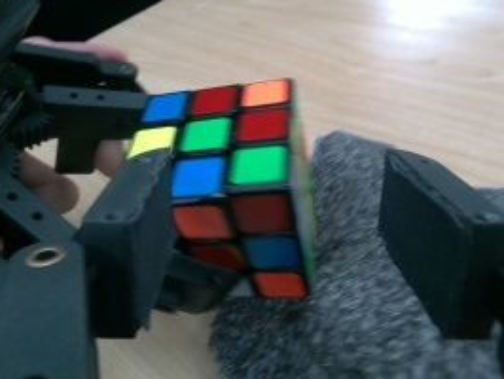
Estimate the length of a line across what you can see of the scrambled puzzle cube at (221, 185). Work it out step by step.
Actual size ≈ 6.3 cm
Edges: (209, 90), (232, 268)
Size in pixels = √((232 - 209)² + (268 - 90)²) = 179 px
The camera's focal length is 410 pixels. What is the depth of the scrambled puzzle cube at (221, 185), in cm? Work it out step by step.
Distance from the camera = focal length × actual size / size in pixels = 410 × 6.3 / 179 = 14.4 cm
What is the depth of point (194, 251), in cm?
13.0
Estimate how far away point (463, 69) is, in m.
0.313
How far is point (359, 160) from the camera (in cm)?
22.0
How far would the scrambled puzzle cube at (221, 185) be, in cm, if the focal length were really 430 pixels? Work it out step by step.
Distance from the camera = focal length × actual size / size in pixels = 430 × 6.3 / 179 = 15.1 cm
